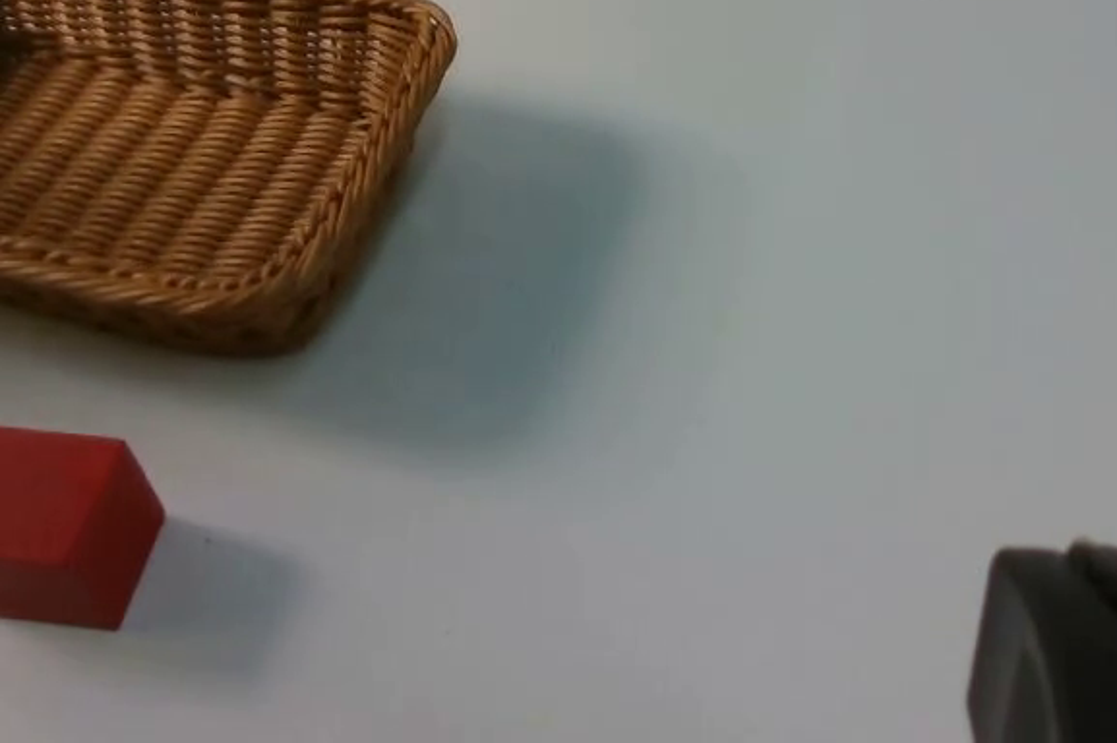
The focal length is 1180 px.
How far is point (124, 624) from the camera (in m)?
0.42
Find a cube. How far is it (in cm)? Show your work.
Pixel: (68, 521)
Edge pixels: (67, 623), (86, 437)
Size in pixels = sqrt((86 - 67)^2 + (623 - 437)^2) = 187 px
True size ≈ 6.5 cm
Depth = focal length * true size / size in pixels = 1180 * 6.5 / 187 = 41.0 cm
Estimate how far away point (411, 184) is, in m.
0.57
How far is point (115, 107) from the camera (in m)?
0.59
